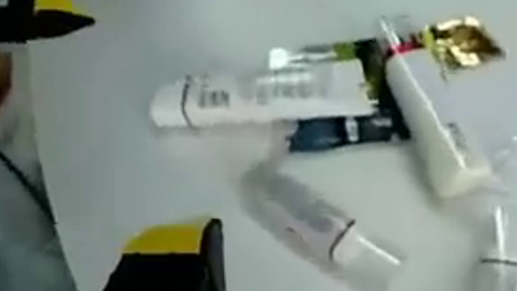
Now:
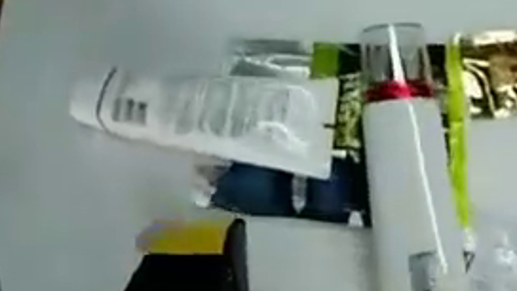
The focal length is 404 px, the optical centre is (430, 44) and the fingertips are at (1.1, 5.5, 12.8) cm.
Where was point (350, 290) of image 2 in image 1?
[405, 178]
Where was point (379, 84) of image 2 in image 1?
[393, 48]
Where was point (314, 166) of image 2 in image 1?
[360, 109]
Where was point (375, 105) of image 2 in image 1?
[395, 58]
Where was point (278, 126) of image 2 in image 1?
[329, 89]
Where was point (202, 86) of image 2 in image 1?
[269, 73]
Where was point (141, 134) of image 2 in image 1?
[222, 117]
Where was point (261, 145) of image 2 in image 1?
[322, 102]
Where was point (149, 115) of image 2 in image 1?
[232, 98]
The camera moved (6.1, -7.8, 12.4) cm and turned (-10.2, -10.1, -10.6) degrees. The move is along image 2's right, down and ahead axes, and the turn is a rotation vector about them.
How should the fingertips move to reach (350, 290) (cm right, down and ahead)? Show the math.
Same point in image 1: (405, 178)
Lens distortion: too large to triangulate
Depth ≈ 17.9 cm
Right of the camera ≈ -4.2 cm
Down from the camera ≈ 12.8 cm
Offset = (right, down, depth) - fingertips = (-4.2, 12.8, 17.9) - (1.1, 5.5, 12.8) = (-5.3, 7.3, 5.1) cm
Would closing now pinch that exact spot? no
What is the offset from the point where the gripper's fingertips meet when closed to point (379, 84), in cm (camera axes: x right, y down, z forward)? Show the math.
Same point in image 1: (393, 48)
Lens distortion: small
Without the rotation = (393, 48) rotated by (10.2, 10.1, 10.6) degrees = (471, -25)
Disparity in y = -25 - 84 = -109 px
Pixels from centre = -25 - 44 = -69 px
Depth = (focal length * move down - pixels from centre * move ahead) / disparity = (404 * (-7.8) - (-69) * 12.4) / (-109) = (-3151.2 - (-855.6)) / (-109) = -2295.6 / (-109) = 21.1 cm
Right of the camera = (x - centre x) * depth / focal length = (379 - 430) * 21.1 / 404 = -2.7 cm
Down from the camera = (y - centre y) * depth / focal length = (84 - 44) * 21.1 / 404 = 2.1 cm
Offset = (right, down, depth) - fingertips = (-2.7, 2.1, 21.1) - (1.1, 5.5, 12.8) = (-3.8, -3.4, 8.3) cm
Would closing now pinch that exact spot? no
